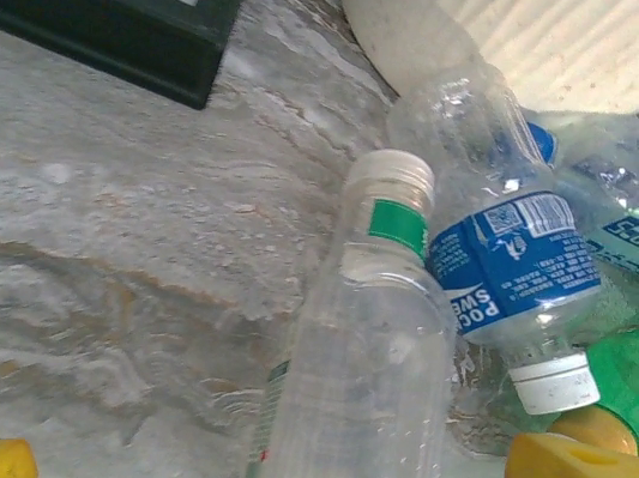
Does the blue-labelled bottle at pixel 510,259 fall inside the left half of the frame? no
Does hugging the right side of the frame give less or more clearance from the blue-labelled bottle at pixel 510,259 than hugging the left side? less
